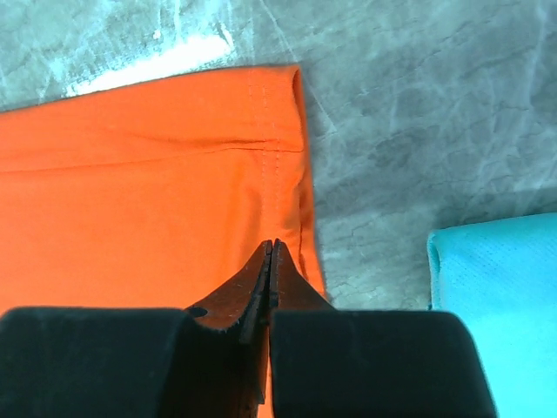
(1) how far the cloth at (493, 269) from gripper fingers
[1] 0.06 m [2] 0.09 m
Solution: [2]
